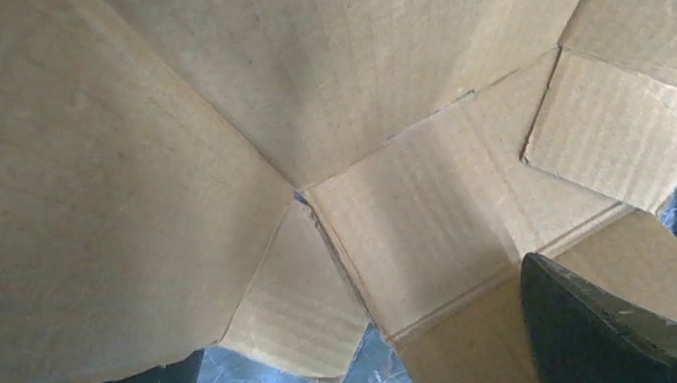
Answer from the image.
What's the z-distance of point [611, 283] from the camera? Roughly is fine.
14 cm
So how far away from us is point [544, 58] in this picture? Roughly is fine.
15 cm
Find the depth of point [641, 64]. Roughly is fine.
14 cm
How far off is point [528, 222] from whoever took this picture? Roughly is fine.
15 cm
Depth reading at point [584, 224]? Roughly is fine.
15 cm
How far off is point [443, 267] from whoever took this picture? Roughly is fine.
14 cm
